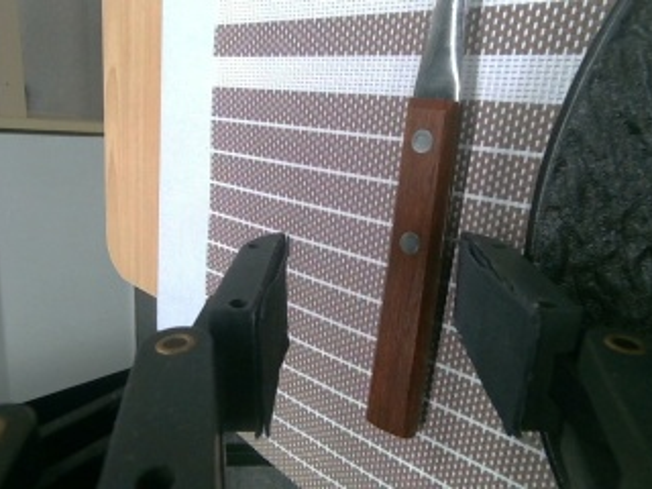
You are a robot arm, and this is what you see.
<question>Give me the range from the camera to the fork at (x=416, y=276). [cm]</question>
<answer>12.1 centimetres</answer>
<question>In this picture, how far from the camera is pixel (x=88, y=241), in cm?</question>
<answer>113.0 centimetres</answer>
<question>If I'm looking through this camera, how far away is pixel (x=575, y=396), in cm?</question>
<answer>6.4 centimetres</answer>
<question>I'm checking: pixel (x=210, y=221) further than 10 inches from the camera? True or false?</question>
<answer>False</answer>
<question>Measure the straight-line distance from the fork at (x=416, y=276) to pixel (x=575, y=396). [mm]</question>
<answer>59 millimetres</answer>
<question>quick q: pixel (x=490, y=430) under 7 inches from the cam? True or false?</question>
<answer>True</answer>
